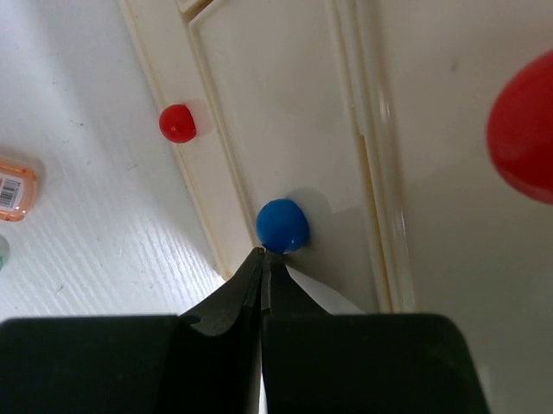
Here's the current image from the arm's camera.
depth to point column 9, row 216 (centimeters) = 16.3
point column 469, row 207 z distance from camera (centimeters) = 6.3
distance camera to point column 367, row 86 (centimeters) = 7.1
